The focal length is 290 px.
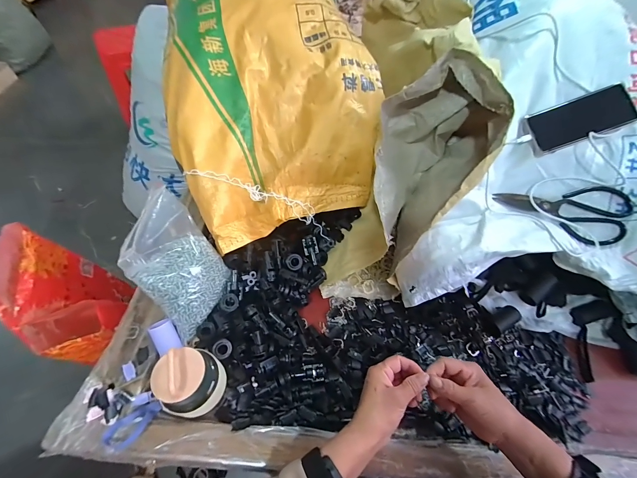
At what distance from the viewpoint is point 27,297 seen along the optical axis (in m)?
0.567

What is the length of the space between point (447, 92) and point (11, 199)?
207.6 cm

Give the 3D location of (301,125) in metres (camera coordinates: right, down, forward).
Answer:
(-0.030, -0.201, 0.511)

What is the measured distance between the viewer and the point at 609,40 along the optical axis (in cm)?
47.5

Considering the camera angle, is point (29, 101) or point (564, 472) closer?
point (564, 472)

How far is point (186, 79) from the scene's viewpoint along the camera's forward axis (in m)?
0.490

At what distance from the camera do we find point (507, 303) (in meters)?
0.512

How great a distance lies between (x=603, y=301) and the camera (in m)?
0.496

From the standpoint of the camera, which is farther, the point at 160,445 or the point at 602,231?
the point at 602,231

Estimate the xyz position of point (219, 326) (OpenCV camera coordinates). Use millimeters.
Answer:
(-150, 134, 446)

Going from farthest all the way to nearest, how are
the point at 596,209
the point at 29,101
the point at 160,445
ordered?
the point at 29,101, the point at 596,209, the point at 160,445

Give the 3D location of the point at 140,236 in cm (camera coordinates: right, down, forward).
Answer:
(-26.4, -0.3, 43.4)

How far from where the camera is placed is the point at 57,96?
1.951 metres

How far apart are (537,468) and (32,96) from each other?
2.891m

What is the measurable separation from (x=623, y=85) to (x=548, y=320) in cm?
41.9

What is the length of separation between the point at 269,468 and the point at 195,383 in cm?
15.0

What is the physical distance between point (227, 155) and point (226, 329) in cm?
28.2

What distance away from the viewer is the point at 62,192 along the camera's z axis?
150.5 centimetres

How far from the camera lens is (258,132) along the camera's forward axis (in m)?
0.530

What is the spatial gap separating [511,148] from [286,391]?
55.3 centimetres

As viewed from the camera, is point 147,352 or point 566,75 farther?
point 566,75

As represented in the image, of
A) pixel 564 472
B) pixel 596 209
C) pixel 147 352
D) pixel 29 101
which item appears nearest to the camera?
pixel 564 472

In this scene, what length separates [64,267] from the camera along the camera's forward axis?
67.4 centimetres
